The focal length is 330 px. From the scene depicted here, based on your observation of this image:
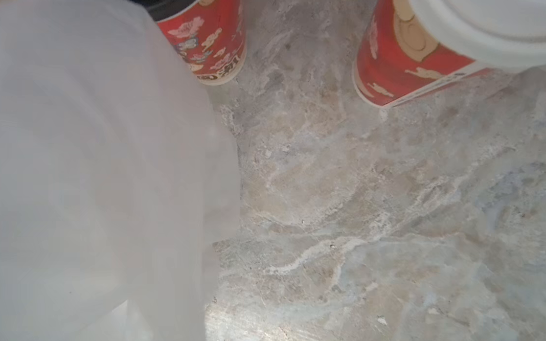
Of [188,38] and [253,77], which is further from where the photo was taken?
[253,77]

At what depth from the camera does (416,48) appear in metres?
0.17

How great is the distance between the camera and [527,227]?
0.983 feet

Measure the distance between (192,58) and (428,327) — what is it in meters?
0.29

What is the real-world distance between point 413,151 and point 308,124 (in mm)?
92

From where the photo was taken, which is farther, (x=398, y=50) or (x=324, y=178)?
(x=324, y=178)

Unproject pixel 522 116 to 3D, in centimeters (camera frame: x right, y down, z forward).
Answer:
(20.1, -3.9, 30.2)

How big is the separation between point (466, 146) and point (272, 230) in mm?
177

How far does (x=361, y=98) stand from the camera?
0.995ft

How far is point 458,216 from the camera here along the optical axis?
0.990ft

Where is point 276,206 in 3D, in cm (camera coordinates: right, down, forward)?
(0.1, 3.2, 30.7)

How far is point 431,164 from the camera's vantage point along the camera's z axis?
303mm

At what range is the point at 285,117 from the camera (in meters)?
0.31

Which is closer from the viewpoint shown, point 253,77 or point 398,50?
point 398,50

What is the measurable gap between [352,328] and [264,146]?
0.18 meters

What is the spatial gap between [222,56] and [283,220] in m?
0.14

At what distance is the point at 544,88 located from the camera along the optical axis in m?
0.30

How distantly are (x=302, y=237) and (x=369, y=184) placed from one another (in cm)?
7.4

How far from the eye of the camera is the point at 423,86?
20.9cm

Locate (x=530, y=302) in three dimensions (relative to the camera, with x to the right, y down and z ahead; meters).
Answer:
(0.214, 0.105, 0.298)

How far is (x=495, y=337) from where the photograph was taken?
0.980 feet
